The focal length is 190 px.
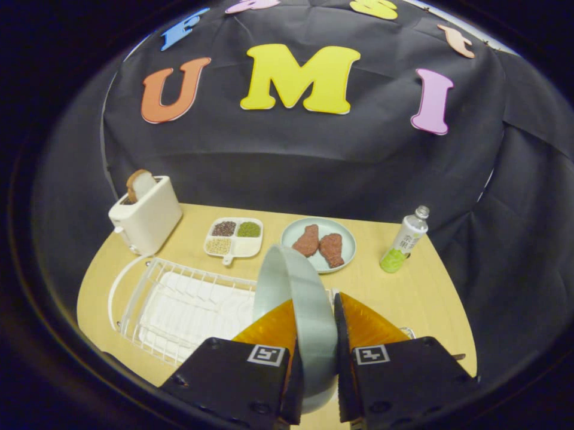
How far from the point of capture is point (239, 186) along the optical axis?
2.352ft

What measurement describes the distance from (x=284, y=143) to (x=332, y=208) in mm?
339

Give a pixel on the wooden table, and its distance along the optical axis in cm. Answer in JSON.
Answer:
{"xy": [412, 292], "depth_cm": 37.0}

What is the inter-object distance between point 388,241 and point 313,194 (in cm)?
33.6

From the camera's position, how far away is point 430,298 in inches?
13.55

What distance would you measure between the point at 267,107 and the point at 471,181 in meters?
0.89

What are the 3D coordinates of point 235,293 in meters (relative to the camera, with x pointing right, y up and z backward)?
(-0.120, -0.192, -0.377)

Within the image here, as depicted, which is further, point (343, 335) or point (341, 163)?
point (341, 163)

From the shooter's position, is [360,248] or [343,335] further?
[360,248]

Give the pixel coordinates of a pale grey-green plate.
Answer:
[293,292]

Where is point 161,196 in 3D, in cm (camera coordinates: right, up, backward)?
(-36.6, 6.3, -46.3)

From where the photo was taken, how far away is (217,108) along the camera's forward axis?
521 mm

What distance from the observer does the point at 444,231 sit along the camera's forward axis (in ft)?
2.38

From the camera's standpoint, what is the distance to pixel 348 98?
47.6cm

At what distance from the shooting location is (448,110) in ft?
1.30

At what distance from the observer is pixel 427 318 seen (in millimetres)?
299

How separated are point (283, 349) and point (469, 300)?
3.504 feet

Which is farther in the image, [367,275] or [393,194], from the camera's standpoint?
[393,194]

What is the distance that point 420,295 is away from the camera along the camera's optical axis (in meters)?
0.36

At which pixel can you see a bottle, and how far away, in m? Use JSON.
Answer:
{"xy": [405, 240], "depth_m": 0.366}

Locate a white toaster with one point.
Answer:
(144, 221)

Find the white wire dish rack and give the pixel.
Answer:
(173, 304)
